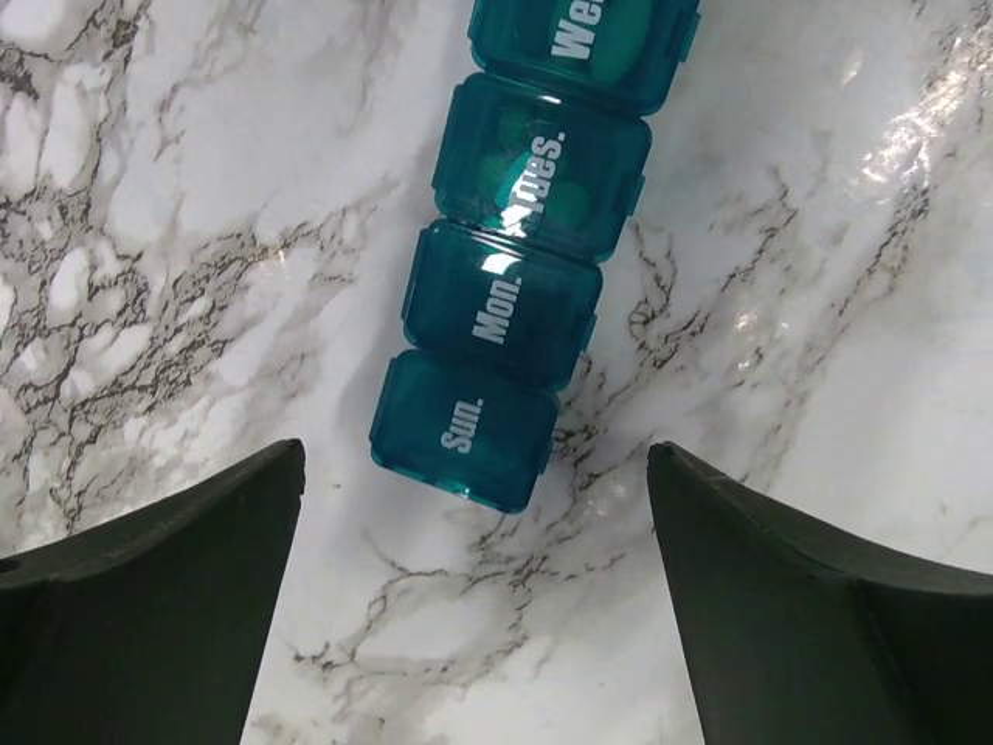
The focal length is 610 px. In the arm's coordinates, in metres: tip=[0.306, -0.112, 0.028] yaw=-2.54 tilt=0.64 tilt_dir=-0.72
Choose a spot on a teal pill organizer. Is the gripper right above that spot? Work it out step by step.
Teal pill organizer: pixel (494, 301)
Where the gripper would land: (474, 456)
Error right in the picture ≈ 0.007 m
Error up in the picture ≈ 0.039 m
Picture right, in the arm's axes = (cos(yaw), sin(yaw)) = (cos(-2.54), sin(-2.54)) = (-0.824, -0.566)
Picture up, in the arm's axes = (-sin(yaw), cos(yaw)) = (0.566, -0.824)
Move = error right · picture right + error up · picture up = 0.007 · (-0.824, -0.566) + 0.039 · (0.566, -0.824) = (0.016, -0.036) m
Goal = tip + move = (0.306, -0.112) + (0.016, -0.036) = (0.322, -0.148) m
Length of the move = √(0.016² + (-0.036)²) = 0.039 m
Lined up (within 0.02 m)? 0.039 ≥ 0.02, so no
